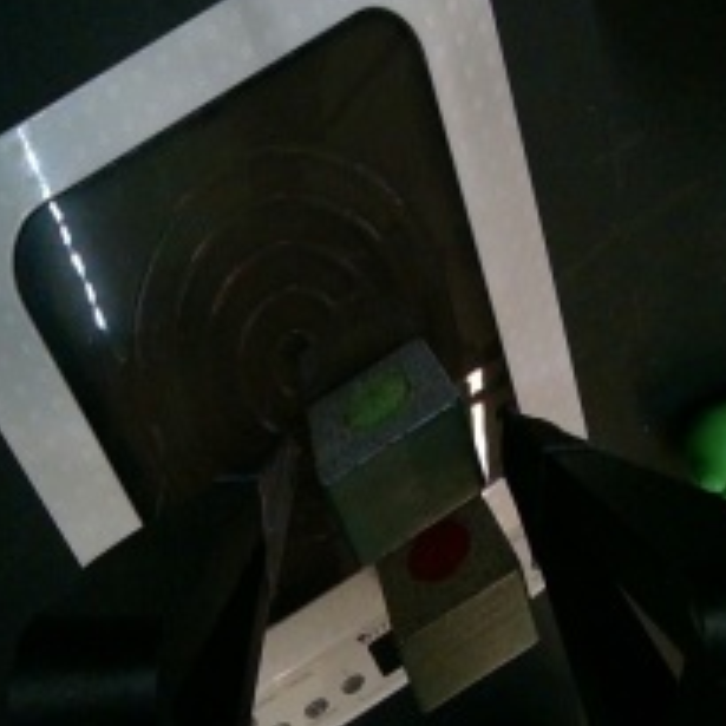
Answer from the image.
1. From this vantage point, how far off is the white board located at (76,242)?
Roughly 0.153m from the viewpoint.
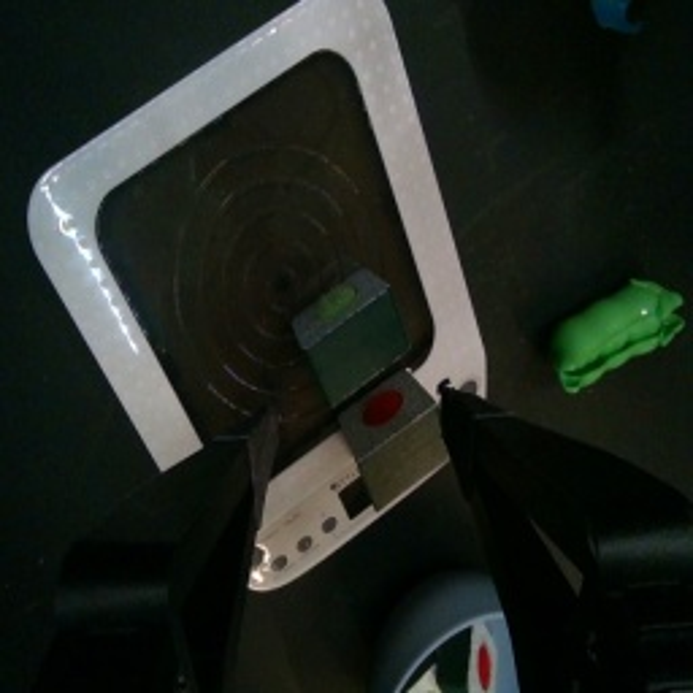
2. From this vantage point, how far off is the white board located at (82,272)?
Roughly 0.166m from the viewpoint.
